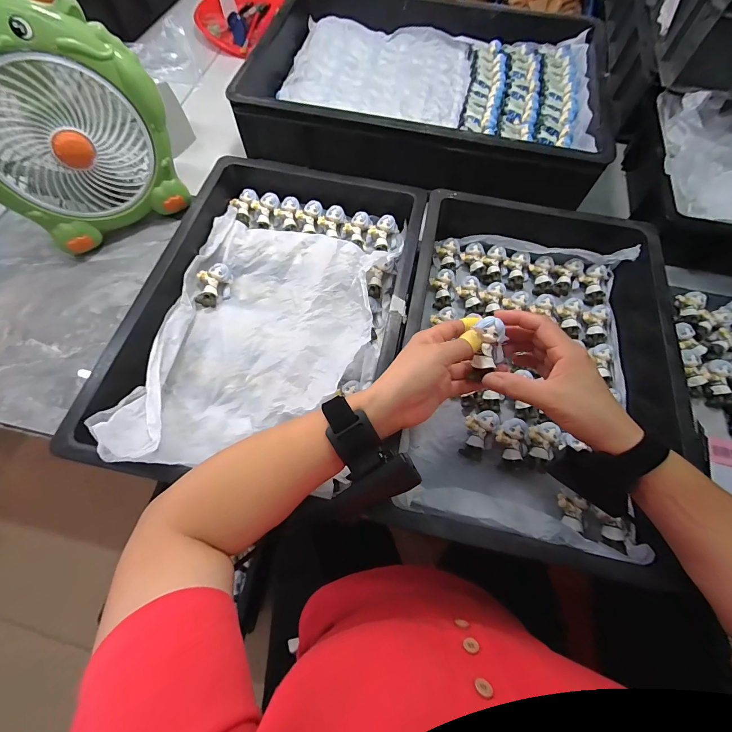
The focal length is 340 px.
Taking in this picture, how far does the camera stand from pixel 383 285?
1.591ft

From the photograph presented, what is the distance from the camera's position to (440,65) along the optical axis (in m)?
0.652

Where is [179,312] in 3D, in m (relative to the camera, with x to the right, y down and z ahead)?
(-0.223, -0.064, 0.410)

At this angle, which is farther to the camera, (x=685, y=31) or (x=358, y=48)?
(x=358, y=48)

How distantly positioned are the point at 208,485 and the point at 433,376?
19.5 cm

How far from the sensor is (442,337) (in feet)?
1.072

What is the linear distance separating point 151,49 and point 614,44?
95.0cm

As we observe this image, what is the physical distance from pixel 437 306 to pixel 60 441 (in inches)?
18.08

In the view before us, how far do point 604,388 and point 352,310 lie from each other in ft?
0.943

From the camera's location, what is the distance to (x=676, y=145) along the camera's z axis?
0.519 m

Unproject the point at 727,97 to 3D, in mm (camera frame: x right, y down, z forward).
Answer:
(507, -377, 479)

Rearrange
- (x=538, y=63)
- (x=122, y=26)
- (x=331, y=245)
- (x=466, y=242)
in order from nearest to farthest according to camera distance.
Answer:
(x=331, y=245) → (x=466, y=242) → (x=538, y=63) → (x=122, y=26)

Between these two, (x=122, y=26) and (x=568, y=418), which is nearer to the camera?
(x=568, y=418)

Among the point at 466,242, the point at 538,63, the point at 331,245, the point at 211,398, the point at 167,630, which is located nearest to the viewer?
the point at 167,630

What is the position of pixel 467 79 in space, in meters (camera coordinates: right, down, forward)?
(0.187, -0.531, 0.632)

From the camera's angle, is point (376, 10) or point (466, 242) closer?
point (466, 242)

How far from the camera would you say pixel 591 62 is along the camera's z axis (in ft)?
1.884

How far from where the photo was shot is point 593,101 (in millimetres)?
534

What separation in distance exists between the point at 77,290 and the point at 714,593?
0.781 meters

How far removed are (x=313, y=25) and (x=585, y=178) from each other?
0.599m

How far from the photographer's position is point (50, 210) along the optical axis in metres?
0.456

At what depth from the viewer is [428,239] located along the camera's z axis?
1.460ft

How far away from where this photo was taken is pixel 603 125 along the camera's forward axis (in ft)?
1.643
